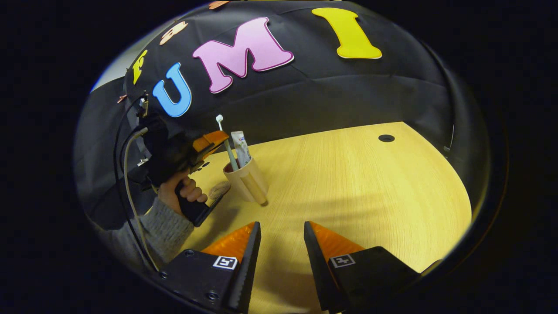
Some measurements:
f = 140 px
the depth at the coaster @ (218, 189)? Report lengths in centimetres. 41.8 centimetres.
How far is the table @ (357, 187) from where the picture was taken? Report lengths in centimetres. It's roughly 23.4 centimetres from the lens.
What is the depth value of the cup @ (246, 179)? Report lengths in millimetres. Maybe 246 millimetres.
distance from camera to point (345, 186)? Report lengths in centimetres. 25.1 centimetres from the camera.
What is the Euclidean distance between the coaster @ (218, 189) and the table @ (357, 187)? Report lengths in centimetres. Around 39.7 centimetres, point to point.
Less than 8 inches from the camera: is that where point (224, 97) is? no
